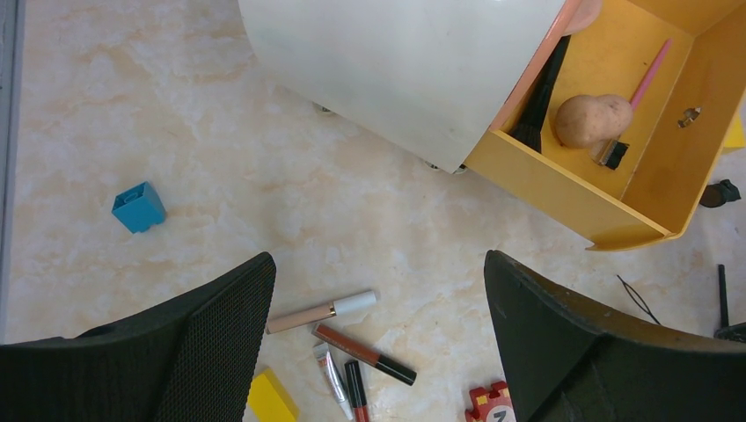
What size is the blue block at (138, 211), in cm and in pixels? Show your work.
True size ≈ 4.3 cm
Endpoints: (128, 190), (148, 229)
Size in the image = sqrt((148 - 128)^2 + (229 - 190)^2) = 44 px
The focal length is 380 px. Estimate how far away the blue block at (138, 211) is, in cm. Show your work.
Depth = focal length * true size / size in the image = 380 * 4.3 / 44 = 37.1 cm
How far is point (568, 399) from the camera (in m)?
0.083
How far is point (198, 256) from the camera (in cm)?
36.3
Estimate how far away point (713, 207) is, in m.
0.388
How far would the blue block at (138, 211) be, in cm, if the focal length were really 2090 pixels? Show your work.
Depth = focal length * true size / size in the image = 2090 * 4.3 / 44 = 204.2 cm
